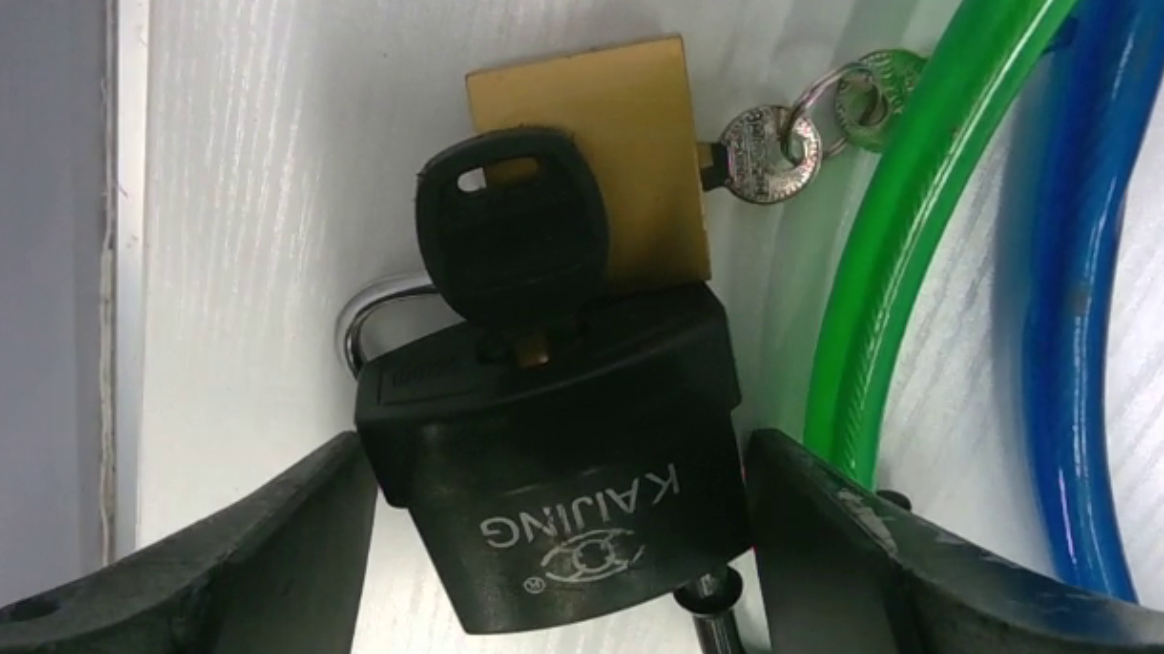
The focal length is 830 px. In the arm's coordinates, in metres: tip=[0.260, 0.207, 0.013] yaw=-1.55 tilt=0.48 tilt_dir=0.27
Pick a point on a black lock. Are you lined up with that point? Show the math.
Black lock: pixel (556, 466)
Going straight down, the gripper lands at: (561, 447)
Gap right in the picture ~ 0.002 m
Gap up in the picture ~ 0.012 m, after correcting for the viewing angle (in raw pixels, the point is below the landing spot)
Picture right, in the arm's axes = (cos(yaw), sin(yaw)) = (cos(-1.55), sin(-1.55)) = (0.021, -1.000)
Picture up, in the arm's axes = (-sin(yaw), cos(yaw)) = (1.000, 0.021)
Move = gap right * picture right + gap up * picture up = 0.002 * (0.021, -1.000) + 0.012 * (1.000, 0.021) = (0.012, -0.002) m
Goal = tip + move = (0.260, 0.207) + (0.012, -0.002) = (0.272, 0.205) m
Distance to move = sqrt(0.012**2 + (-0.002)**2) = 0.012 m
Lined up (within 0.02 m)? 0.012 < 0.02, so yes
